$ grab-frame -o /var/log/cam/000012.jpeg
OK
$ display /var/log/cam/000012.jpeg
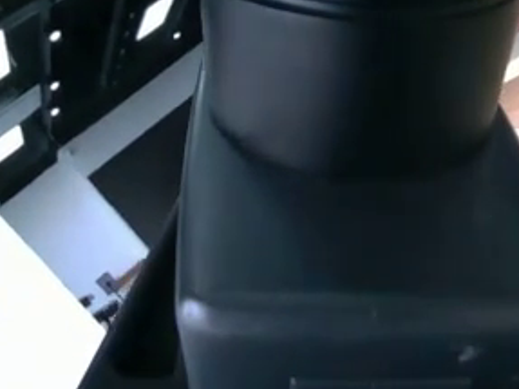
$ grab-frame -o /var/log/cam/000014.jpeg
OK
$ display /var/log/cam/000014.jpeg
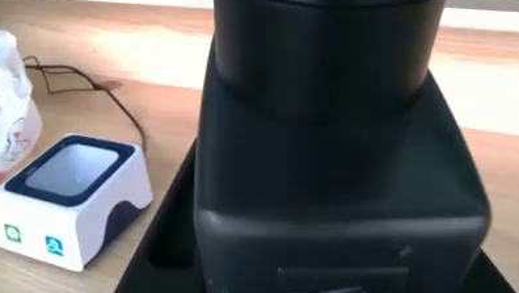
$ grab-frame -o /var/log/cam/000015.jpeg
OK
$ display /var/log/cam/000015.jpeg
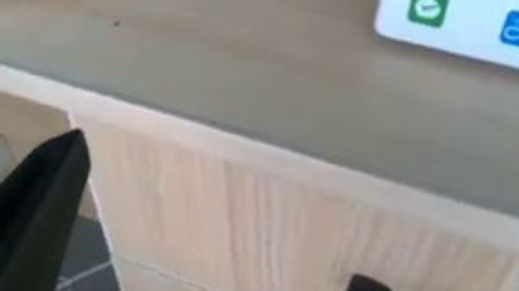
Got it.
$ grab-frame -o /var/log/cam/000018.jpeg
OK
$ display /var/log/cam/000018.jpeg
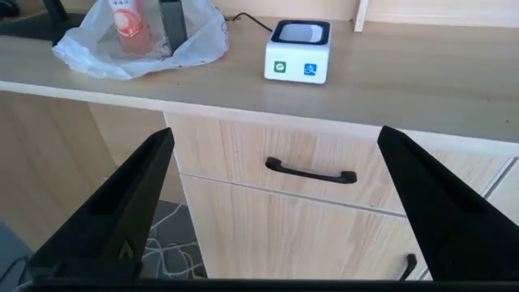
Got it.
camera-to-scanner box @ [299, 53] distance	38.9 cm
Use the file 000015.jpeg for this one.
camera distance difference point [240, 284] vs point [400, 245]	8.6 cm
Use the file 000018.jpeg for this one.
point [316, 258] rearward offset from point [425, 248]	47.7 cm
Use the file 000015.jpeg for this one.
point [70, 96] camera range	29.7 cm
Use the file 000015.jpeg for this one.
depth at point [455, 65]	30.8 cm
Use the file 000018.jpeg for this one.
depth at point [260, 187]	45.5 cm
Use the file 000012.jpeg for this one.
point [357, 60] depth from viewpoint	5.6 cm
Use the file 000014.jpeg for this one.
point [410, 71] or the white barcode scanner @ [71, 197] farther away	the white barcode scanner @ [71, 197]
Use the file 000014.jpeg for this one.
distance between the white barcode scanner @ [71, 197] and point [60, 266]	5.9 cm
